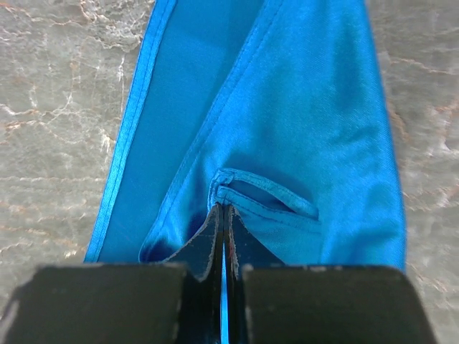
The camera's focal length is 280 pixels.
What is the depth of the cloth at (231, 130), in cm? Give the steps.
True size ≈ 14.5 cm
Edge pixels: (120, 128), (390, 135)
Apparent size = √((390 − 120)² + (135 − 128)²) = 270 px
Depth = focal length × true size ÷ apparent size = 280 × 14.5 ÷ 270 = 15.0 cm
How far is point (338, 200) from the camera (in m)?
0.161
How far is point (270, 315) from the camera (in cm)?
3.1
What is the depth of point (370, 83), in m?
0.136
